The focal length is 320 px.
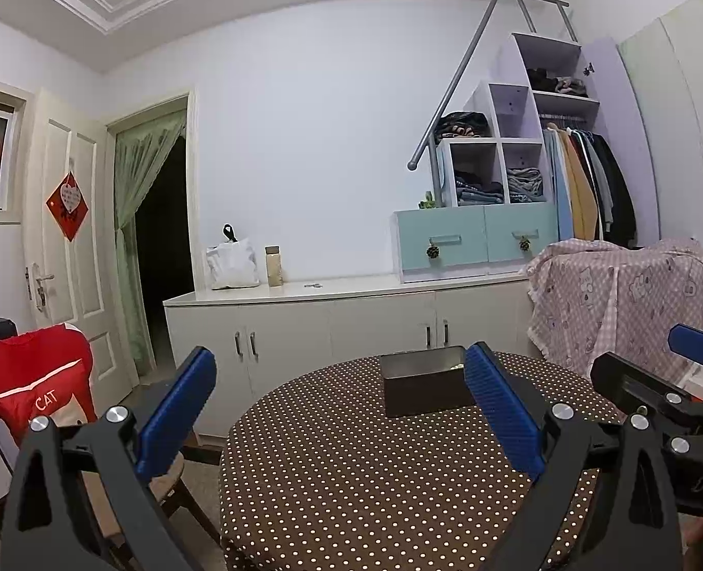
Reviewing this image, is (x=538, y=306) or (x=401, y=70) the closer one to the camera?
(x=538, y=306)

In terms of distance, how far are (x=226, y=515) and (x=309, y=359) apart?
3.189 feet

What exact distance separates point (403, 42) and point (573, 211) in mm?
1324

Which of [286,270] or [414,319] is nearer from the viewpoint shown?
[414,319]

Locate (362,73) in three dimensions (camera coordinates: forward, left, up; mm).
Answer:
(1482, -72, 1168)

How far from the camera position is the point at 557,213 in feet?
3.771

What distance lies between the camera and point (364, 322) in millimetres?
1180

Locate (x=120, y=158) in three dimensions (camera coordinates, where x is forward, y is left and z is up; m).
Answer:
(1.790, 1.740, 0.912)

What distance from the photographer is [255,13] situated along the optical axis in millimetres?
1455

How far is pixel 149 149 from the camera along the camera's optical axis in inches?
69.35

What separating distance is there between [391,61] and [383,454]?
6.037 feet

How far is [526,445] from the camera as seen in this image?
0.068m

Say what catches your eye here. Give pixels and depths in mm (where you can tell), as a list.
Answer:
- red shirt [31, 391]
- dark rectangular open-topped box [423, 391]: 428 mm
- brown polka-dot cloth [365, 477]: 308 mm

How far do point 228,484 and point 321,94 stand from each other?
1.762 m

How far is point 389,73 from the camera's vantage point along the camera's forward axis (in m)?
1.472

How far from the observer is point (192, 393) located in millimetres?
92

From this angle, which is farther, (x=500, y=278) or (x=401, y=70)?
(x=401, y=70)

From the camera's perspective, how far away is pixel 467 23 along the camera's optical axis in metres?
1.383
